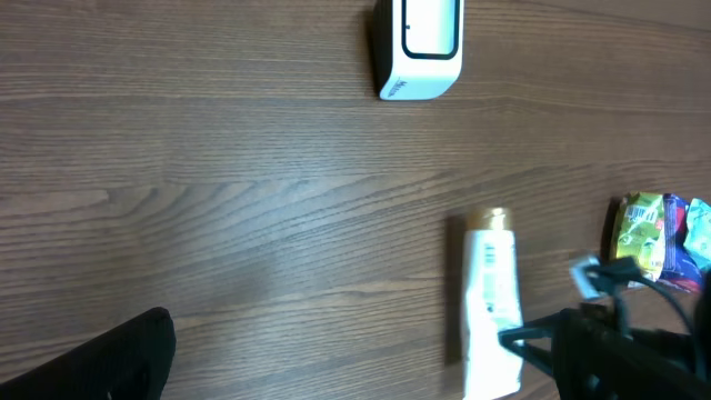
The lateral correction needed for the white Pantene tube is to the right.
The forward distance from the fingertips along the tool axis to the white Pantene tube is 23.5 centimeters.
